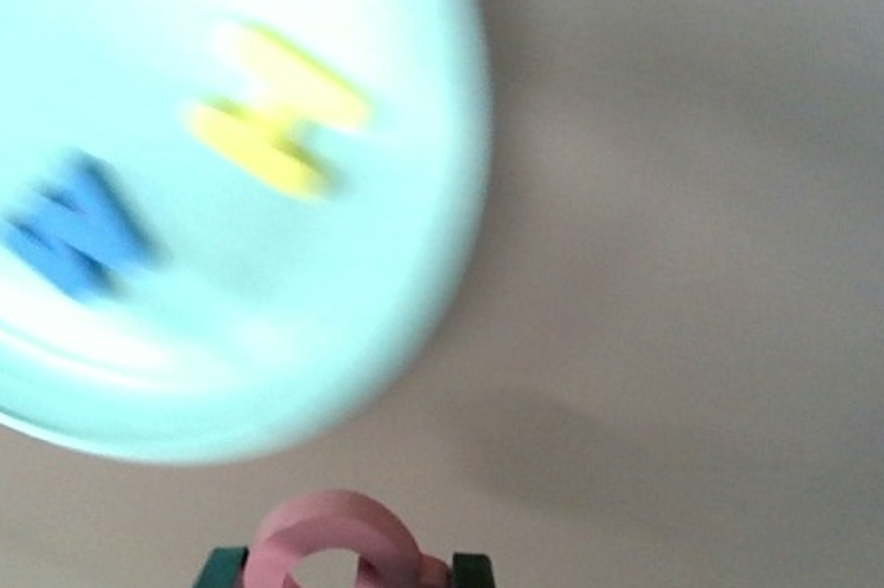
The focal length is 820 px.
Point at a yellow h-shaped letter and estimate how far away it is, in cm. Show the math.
Position in the image: (301, 92)
Opposite edges: (240, 165), (308, 55)
Size in pixels = sqrt((308 - 240)**2 + (165 - 55)**2) = 129 px
True size ~ 3.0 cm
Distance from the camera = focal length * true size / size in pixels = 820 * 3.0 / 129 = 19.1 cm
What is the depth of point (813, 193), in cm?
17.5
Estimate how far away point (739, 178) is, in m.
0.177
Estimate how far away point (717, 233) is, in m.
0.184
